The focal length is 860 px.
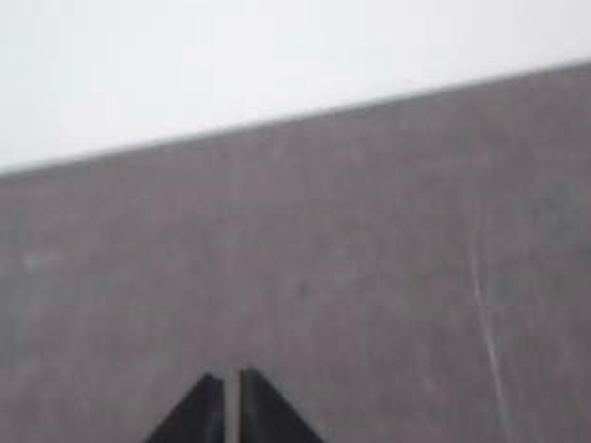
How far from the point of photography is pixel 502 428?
14.04 inches

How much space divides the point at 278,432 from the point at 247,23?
61.0 cm

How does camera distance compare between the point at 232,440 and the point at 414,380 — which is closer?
the point at 232,440

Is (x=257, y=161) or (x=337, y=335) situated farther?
(x=257, y=161)

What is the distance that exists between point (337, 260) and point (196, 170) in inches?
8.21

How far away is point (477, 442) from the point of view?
0.352 metres

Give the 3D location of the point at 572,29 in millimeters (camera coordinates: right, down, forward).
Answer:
(223, -156, 717)

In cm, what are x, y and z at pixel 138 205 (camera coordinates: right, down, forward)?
(-11.4, -1.2, 62.2)

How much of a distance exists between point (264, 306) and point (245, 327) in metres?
0.022

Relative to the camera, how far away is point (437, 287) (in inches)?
18.11

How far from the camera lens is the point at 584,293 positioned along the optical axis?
43.5cm

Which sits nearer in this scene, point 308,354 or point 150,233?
point 308,354

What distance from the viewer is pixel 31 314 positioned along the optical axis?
19.55 inches

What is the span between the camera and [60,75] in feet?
2.256

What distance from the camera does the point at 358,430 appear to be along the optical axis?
1.199 ft

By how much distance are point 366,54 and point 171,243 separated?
256mm

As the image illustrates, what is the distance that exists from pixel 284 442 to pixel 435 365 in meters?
0.307

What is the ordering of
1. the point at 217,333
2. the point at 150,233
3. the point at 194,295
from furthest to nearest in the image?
the point at 150,233
the point at 194,295
the point at 217,333

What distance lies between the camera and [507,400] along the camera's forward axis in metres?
0.371

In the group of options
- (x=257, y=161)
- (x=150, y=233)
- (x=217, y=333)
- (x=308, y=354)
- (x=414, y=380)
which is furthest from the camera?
(x=257, y=161)

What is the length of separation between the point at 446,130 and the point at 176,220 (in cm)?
22.2

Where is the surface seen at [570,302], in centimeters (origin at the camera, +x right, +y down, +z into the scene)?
(13.2, 3.9, 43.0)

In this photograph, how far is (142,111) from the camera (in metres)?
0.710
